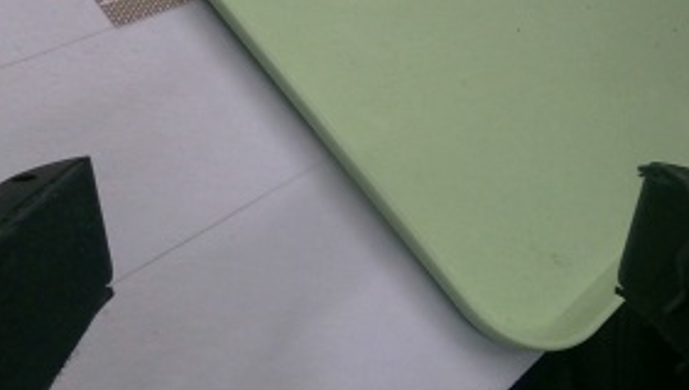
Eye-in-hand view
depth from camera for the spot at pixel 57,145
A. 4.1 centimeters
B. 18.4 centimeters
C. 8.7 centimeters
B
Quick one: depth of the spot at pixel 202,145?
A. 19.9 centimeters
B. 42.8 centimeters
A
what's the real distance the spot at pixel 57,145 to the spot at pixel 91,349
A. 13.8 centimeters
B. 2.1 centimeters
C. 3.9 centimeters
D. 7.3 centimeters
D
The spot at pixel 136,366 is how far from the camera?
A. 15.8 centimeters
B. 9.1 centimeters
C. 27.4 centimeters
A
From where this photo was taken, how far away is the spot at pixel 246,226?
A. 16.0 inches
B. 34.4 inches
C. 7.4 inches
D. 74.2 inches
C
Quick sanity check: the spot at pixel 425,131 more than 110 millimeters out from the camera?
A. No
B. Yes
B
